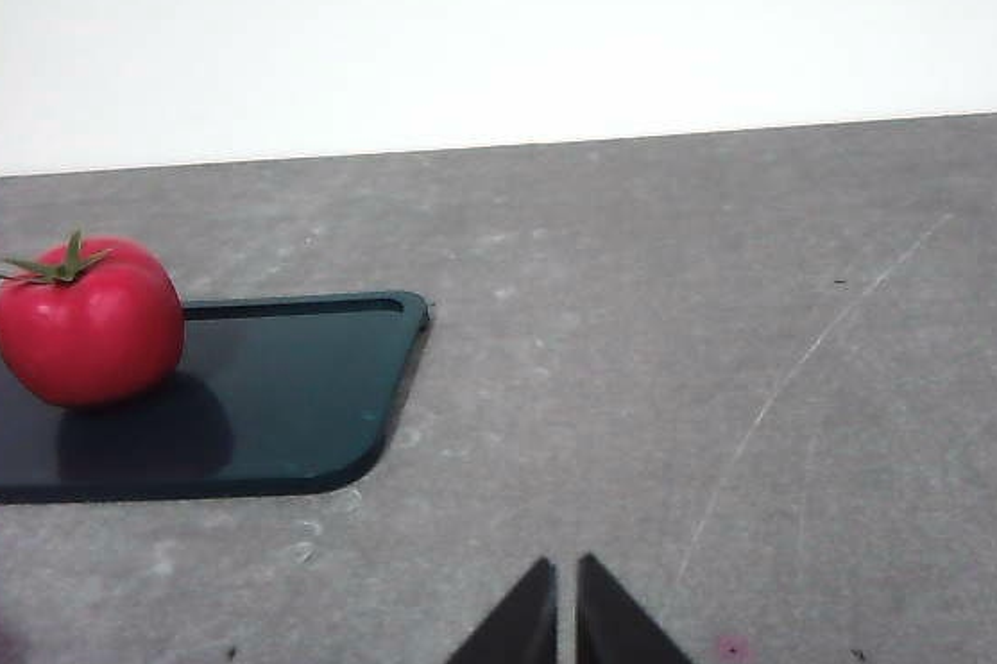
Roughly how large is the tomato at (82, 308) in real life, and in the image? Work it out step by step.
Real size ≈ 7.8 cm
Endpoints: (57, 247), (119, 397)
Apparent size = √((119 - 57)² + (397 - 247)²) = 162 px
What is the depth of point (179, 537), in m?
0.308
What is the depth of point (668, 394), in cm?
36.4
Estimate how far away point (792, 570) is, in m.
0.272
